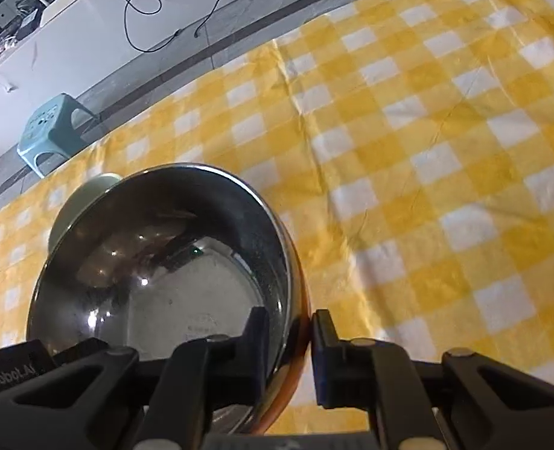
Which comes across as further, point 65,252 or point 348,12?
point 348,12

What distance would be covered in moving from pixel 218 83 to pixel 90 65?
1142 millimetres

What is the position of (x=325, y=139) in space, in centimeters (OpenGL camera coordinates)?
(3.7, 6.5, -33.9)

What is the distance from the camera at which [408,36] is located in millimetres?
359

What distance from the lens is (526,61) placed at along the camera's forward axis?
0.29 meters

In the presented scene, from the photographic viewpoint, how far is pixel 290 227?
0.31 meters

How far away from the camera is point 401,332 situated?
245 mm

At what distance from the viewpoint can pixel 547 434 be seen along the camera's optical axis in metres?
0.05

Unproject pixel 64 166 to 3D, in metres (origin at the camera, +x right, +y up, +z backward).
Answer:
(-0.253, 0.069, -0.495)

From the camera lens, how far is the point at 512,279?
0.755 ft

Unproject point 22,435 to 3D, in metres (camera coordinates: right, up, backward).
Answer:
(-0.039, -0.032, -0.055)

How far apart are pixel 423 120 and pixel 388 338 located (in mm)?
158

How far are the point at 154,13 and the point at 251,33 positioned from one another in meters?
0.35

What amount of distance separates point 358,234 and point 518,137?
0.13 m

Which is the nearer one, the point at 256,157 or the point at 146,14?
the point at 256,157

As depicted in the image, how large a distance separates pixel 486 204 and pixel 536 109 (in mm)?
87

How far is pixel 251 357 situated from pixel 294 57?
364mm

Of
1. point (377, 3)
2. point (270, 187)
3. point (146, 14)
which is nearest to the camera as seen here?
point (270, 187)

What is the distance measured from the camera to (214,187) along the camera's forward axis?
0.16 meters

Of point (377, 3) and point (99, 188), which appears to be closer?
point (99, 188)

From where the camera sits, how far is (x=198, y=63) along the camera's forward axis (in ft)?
3.98

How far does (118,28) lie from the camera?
4.186ft

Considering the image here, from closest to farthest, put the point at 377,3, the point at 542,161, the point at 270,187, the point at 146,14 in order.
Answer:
the point at 542,161
the point at 270,187
the point at 377,3
the point at 146,14
